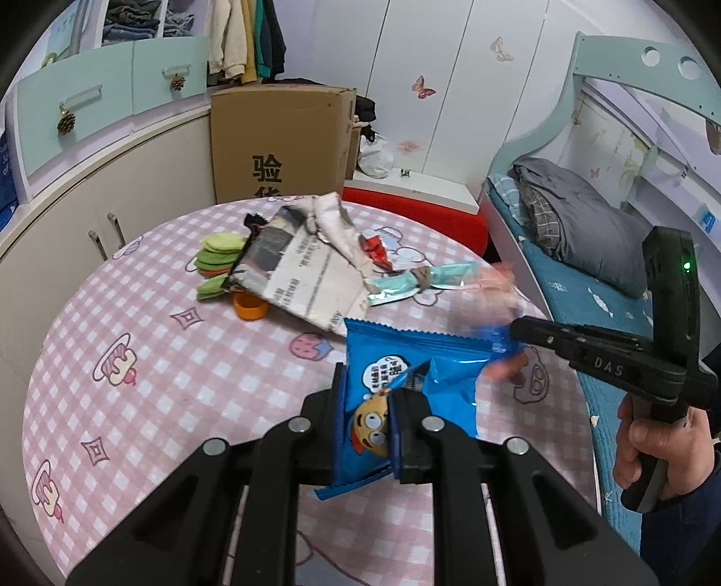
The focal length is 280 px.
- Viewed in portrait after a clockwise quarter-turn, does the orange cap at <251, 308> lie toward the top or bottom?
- Top
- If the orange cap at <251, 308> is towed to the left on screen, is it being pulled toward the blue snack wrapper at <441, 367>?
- No
